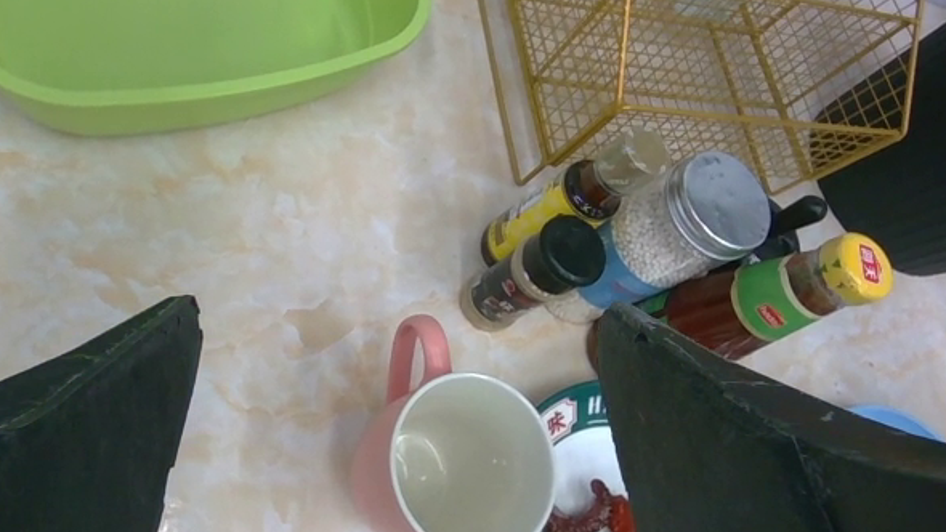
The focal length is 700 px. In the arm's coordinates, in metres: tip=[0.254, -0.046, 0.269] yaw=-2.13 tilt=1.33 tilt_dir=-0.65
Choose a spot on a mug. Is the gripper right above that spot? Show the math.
Mug: pixel (452, 465)
Going straight down, the gripper lands at: (232, 459)
Gap right in the picture ≈ 0.116 m
Gap up in the picture ≈ -0.001 m
Picture right, in the arm's axes = (cos(yaw), sin(yaw)) = (cos(-2.13), sin(-2.13)) = (-0.531, -0.848)
Picture up, in the arm's axes = (-sin(yaw), cos(yaw)) = (0.848, -0.531)
Move = gap right × picture right + gap up × picture up = 0.116 × (-0.531, -0.848) + (-0.001) × (0.848, -0.531) = (-0.062, -0.098) m
Goal = tip + move = (0.254, -0.046) + (-0.062, -0.098) = (0.192, -0.144) m
Length of the move = √((-0.062)² + (-0.098)²) = 0.116 m
Lined up (within 0.02 m)? 0.116 ≥ 0.02, so no
